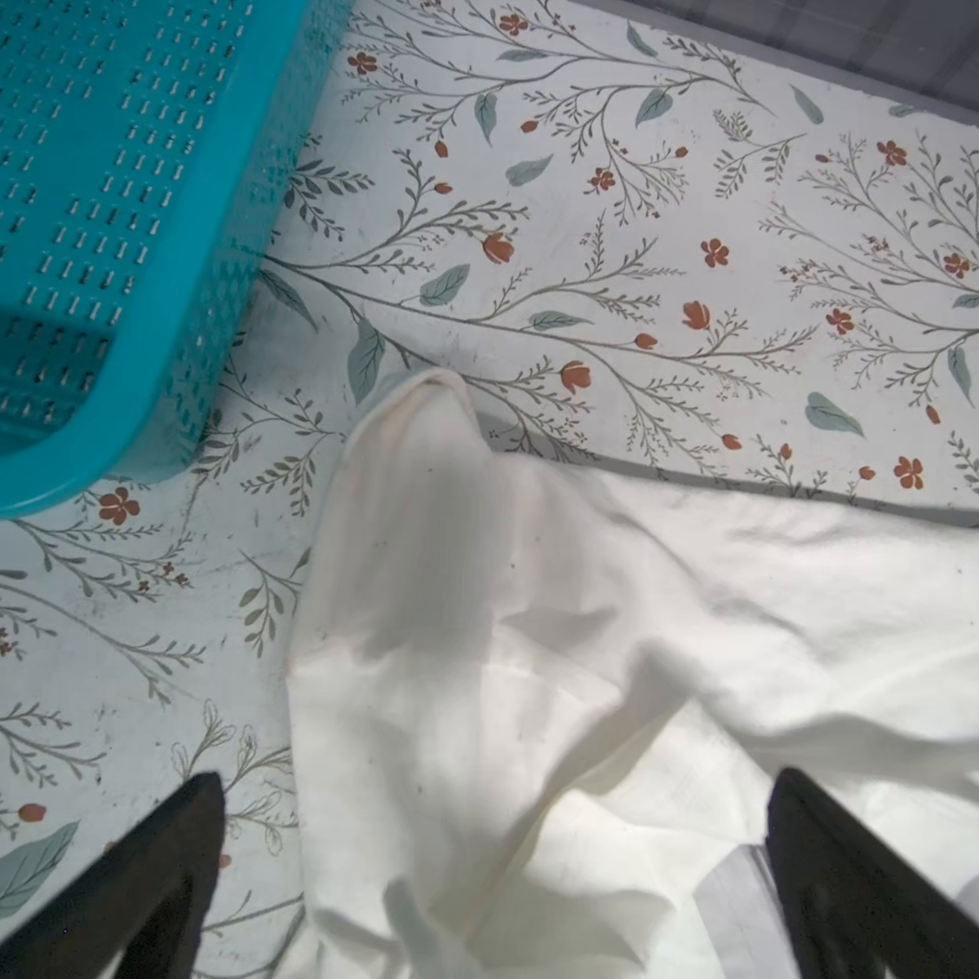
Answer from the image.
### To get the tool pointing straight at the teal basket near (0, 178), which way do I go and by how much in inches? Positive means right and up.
[-9, 4]

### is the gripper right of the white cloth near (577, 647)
no

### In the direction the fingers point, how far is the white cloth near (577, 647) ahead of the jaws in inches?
4

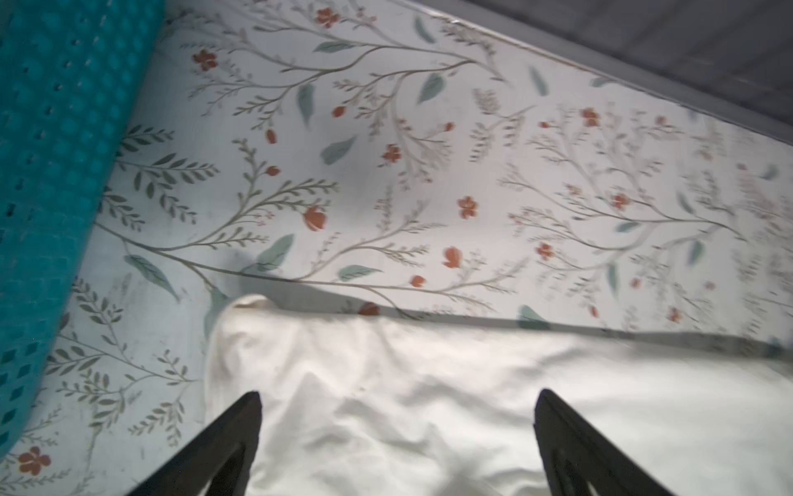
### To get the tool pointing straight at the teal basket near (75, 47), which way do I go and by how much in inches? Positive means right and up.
[-6, 4]

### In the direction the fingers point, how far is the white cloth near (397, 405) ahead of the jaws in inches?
3

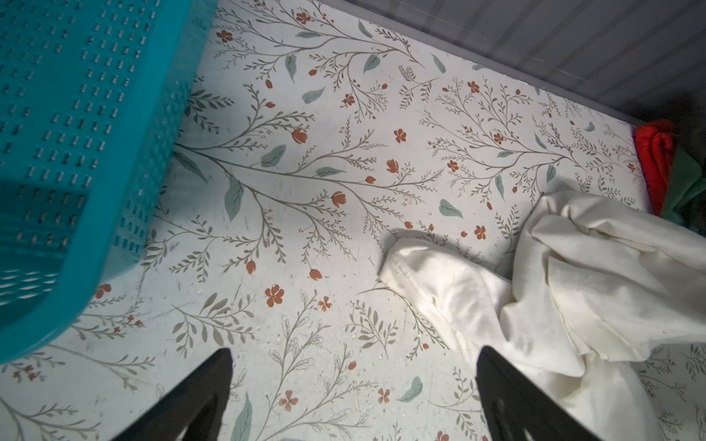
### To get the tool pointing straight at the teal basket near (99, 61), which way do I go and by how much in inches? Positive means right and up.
[-9, 4]

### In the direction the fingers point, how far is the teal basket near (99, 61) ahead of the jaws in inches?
8

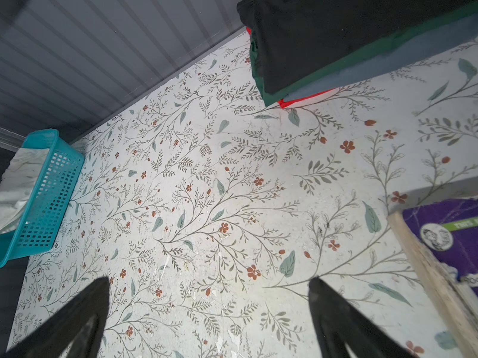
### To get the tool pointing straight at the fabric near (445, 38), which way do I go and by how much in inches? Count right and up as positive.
[11, 5]

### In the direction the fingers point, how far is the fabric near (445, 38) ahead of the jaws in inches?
8

